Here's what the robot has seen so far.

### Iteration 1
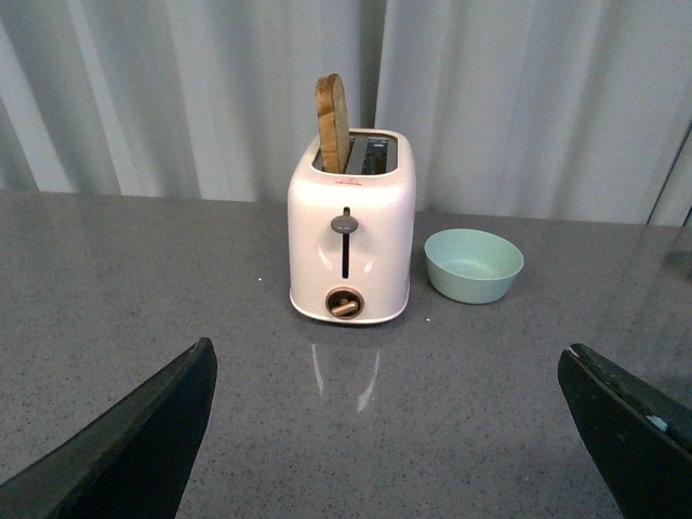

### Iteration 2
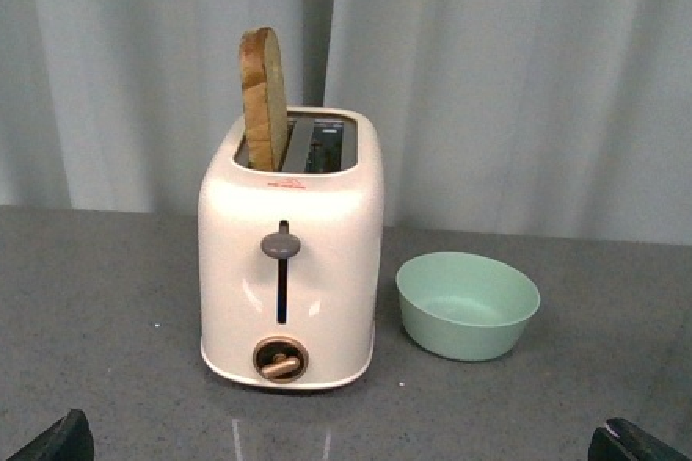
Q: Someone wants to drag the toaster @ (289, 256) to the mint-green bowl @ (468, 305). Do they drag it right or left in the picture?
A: right
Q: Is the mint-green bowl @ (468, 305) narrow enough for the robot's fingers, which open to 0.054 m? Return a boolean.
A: false
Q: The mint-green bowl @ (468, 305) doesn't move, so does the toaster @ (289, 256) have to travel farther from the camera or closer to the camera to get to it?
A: farther
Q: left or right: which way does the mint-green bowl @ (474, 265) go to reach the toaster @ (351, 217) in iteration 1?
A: left
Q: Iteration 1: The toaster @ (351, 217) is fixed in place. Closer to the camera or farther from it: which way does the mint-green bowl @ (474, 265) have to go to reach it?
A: closer
